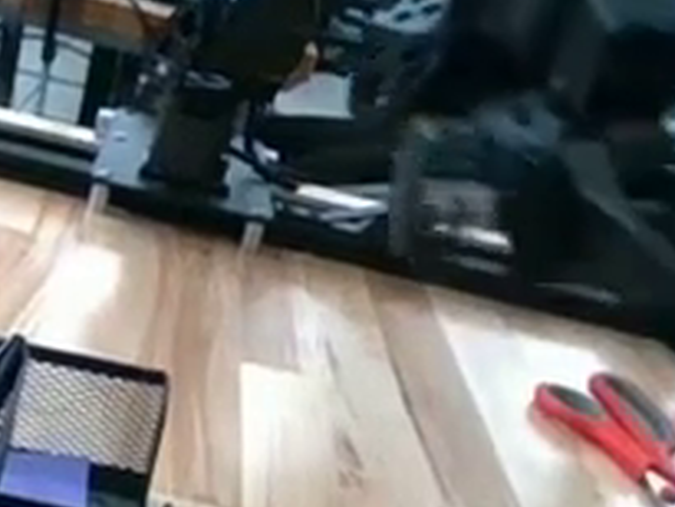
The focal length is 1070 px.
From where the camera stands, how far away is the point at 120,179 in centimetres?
71.6

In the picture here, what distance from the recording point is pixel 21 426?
0.392 m

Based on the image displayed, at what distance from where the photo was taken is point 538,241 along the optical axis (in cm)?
44.0

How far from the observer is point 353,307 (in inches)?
26.57

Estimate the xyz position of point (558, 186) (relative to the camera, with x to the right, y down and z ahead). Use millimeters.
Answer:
(83, -25, 435)

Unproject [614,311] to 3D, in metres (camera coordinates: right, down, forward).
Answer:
(0.191, 0.043, 0.784)

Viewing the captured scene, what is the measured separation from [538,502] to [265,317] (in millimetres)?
195

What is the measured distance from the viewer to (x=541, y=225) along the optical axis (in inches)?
17.24

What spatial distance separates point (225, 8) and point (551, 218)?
33.7 centimetres

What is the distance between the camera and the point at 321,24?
2.320 feet

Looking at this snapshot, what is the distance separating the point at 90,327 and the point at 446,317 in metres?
0.262

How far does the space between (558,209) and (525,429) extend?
18.1 cm

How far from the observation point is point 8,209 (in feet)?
2.169

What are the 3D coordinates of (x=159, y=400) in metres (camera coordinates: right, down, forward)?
(-0.066, 0.054, 0.385)

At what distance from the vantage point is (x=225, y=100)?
73.0 cm

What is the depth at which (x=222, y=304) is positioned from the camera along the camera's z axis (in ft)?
2.027

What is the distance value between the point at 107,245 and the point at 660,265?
34.9 cm
